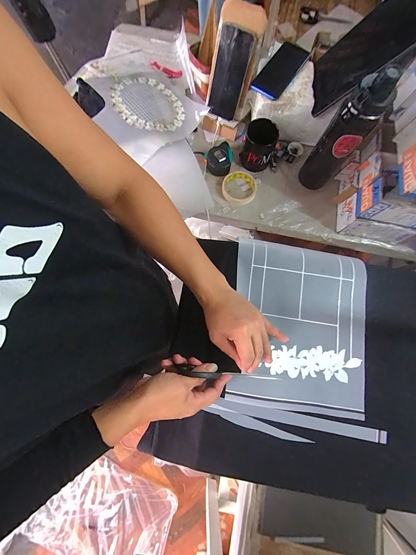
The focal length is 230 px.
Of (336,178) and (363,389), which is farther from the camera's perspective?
(336,178)

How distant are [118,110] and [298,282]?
25.06 inches

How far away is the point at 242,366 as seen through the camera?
365 mm

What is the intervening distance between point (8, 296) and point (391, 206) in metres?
0.63

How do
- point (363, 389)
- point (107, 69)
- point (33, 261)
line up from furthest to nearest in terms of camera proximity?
point (107, 69)
point (363, 389)
point (33, 261)

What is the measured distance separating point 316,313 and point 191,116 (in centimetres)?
62.5

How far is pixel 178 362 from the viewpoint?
38.0cm

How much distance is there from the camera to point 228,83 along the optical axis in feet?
1.92

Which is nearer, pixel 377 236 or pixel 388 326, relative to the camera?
pixel 388 326

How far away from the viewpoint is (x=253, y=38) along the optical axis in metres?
0.52

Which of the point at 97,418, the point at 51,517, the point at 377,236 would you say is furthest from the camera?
the point at 51,517

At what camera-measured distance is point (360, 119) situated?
1.454 ft

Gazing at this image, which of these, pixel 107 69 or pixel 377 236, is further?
pixel 107 69

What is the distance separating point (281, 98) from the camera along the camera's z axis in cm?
57.5

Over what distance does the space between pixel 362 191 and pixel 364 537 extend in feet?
2.30

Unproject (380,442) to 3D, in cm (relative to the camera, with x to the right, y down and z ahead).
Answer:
(29.4, 28.2, 39.9)

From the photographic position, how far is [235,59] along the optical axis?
559mm

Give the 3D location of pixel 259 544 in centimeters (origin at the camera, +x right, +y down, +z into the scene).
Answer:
(9.8, 51.4, 45.0)

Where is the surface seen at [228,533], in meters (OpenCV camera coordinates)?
(0.097, 1.221, 1.114)

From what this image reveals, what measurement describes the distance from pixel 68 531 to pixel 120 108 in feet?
6.02

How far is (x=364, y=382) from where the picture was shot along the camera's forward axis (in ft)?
1.39

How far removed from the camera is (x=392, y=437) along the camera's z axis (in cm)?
39.8

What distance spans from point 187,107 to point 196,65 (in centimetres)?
11.0
